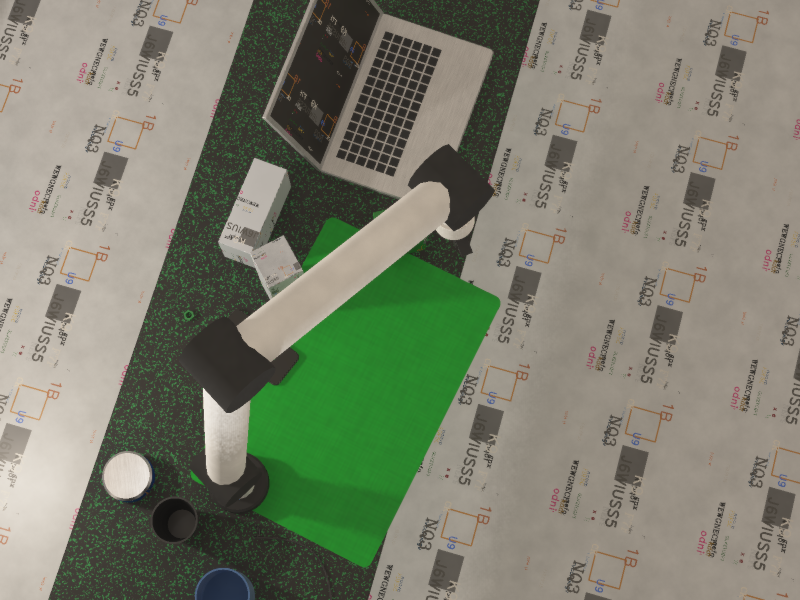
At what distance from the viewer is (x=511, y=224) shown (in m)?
3.128

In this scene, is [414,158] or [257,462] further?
[414,158]

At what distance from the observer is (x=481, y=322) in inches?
93.60

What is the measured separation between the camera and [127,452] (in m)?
2.287

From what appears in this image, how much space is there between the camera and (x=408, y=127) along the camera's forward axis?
2.451 metres

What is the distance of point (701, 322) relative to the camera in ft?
10.084

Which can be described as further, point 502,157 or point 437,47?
point 502,157

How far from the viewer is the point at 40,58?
3222 mm

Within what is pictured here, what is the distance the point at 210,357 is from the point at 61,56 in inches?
73.98

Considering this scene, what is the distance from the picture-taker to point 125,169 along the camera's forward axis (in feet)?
10.356

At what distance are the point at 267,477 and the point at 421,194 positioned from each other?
0.745 meters

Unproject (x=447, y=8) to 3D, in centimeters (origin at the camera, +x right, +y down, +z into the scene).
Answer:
(8.9, -54.8, 252.1)

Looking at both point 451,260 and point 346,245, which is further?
point 451,260

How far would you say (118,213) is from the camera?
3131mm

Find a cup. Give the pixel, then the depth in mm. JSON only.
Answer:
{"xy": [174, 520], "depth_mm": 2290}

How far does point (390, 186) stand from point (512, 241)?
0.750 metres

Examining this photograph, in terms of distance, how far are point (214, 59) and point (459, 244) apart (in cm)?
147.1

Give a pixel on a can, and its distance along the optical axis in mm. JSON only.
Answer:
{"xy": [128, 476], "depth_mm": 2276}

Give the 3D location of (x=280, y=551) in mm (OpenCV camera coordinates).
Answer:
(-203, 428, 2282)
